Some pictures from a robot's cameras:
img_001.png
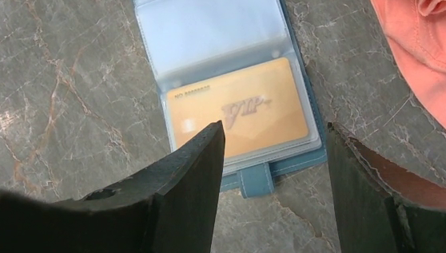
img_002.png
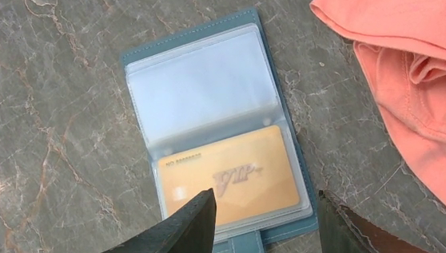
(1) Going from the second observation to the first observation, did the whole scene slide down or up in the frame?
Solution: up
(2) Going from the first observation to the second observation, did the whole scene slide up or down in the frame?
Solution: down
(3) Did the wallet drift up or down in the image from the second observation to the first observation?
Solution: up
